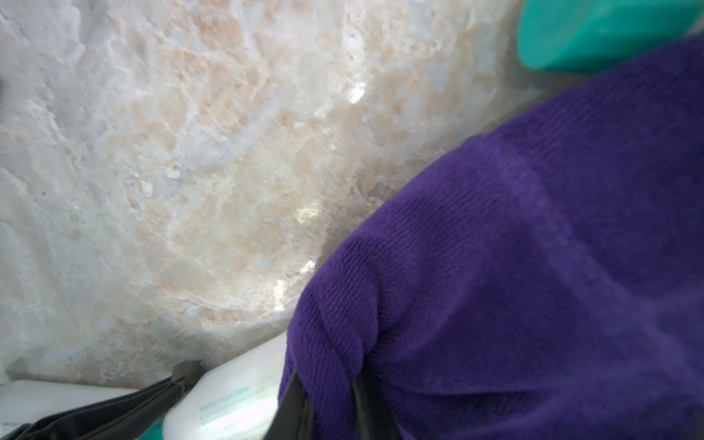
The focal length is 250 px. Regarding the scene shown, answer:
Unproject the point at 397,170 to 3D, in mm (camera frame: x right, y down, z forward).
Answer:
(21, -17, 92)

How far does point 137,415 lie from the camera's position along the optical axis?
0.11 metres

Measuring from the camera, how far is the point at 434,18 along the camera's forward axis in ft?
0.25

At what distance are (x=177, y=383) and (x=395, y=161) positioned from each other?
0.14 meters

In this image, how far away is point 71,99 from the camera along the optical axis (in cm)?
10.3

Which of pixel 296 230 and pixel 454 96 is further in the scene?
pixel 296 230

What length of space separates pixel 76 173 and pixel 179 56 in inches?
2.99

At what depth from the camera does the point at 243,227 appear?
0.359ft

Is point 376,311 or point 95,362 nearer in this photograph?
point 376,311

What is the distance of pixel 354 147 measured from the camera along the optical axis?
0.09m

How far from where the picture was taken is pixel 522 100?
0.255 ft

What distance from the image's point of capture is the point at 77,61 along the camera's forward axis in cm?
9.8

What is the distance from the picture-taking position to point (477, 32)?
0.07 meters

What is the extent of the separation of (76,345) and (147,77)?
0.536 feet

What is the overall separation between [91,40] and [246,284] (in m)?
0.11

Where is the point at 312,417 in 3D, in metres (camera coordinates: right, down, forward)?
(-0.007, 0.050, 0.067)

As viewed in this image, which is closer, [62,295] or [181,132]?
[181,132]
